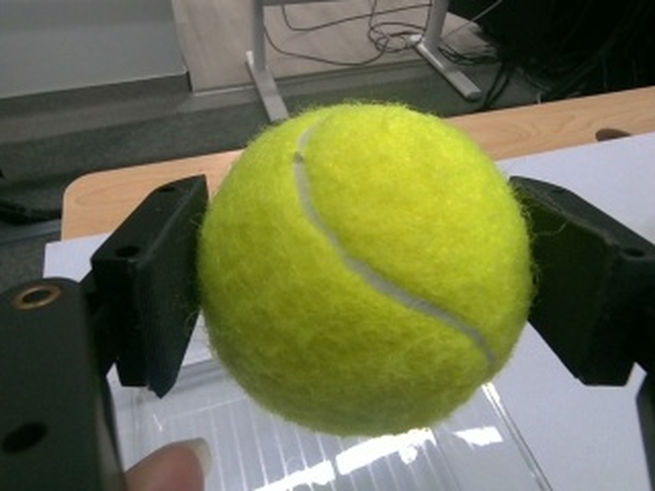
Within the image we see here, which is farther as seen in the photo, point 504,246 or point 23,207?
point 23,207

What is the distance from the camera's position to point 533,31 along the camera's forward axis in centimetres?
174.0

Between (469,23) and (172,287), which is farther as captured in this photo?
(469,23)

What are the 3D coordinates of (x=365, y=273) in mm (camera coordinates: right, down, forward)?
(6, 5, 74)

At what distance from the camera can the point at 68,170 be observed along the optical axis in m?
1.37

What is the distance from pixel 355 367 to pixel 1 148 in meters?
1.74

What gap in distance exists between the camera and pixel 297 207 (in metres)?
0.08

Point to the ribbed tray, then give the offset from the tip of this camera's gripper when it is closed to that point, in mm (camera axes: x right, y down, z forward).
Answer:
(324, 447), offset (-6, 111, 125)

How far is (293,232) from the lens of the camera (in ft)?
0.25

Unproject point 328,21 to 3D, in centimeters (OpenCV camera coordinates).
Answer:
(0.5, -113.1, 223.3)

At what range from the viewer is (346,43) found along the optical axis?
2076 mm

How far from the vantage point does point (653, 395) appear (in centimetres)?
7.4

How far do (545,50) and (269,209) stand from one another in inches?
79.46

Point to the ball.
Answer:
[359, 262]

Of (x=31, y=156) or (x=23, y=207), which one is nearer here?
(x=23, y=207)

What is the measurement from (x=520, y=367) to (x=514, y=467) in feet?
0.20

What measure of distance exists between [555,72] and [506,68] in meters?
0.27

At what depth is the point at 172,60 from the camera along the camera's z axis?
1.64 metres

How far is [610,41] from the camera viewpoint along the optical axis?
1.39 metres
